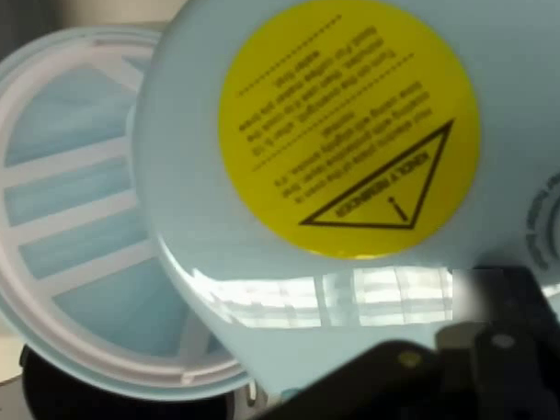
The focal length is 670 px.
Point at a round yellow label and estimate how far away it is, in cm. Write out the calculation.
Position in the image: (348, 107)
Endpoints: (219, 127), (479, 127)
Apparent span = 479 - 219 = 260 px
Physical span ~ 6.3 cm
Distance from the camera = focal length * physical span / apparent span = 670 * 6.3 / 260 = 16.2 cm
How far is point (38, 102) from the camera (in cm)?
19.8
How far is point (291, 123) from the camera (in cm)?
16.4
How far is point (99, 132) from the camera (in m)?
0.213
